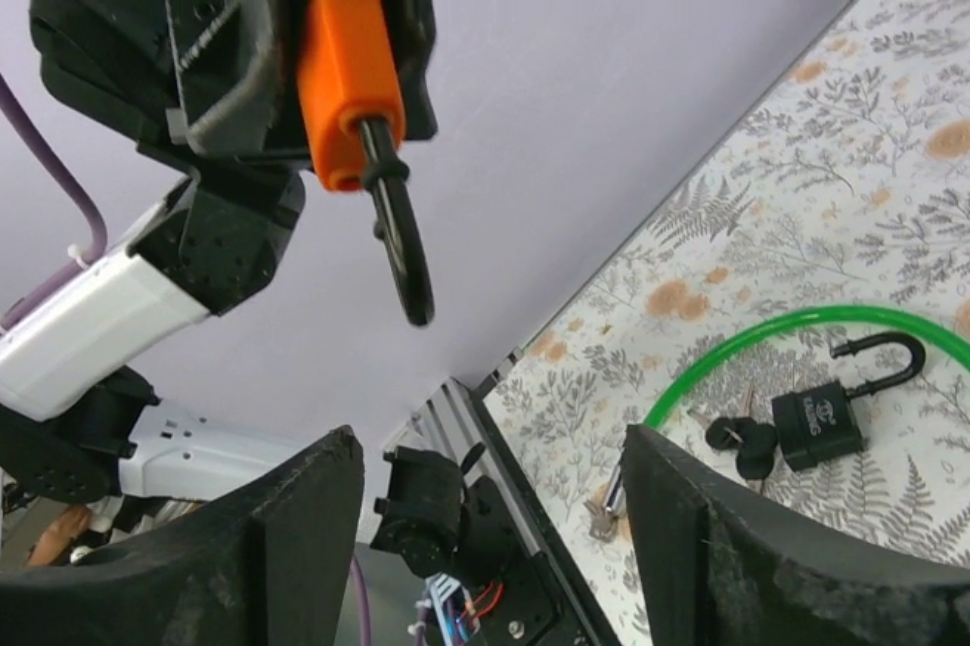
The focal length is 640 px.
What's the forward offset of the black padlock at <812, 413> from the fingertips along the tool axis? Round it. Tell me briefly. Roughly 17 cm.
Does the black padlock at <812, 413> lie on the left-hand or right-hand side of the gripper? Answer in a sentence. It's right for the black padlock at <812, 413>.
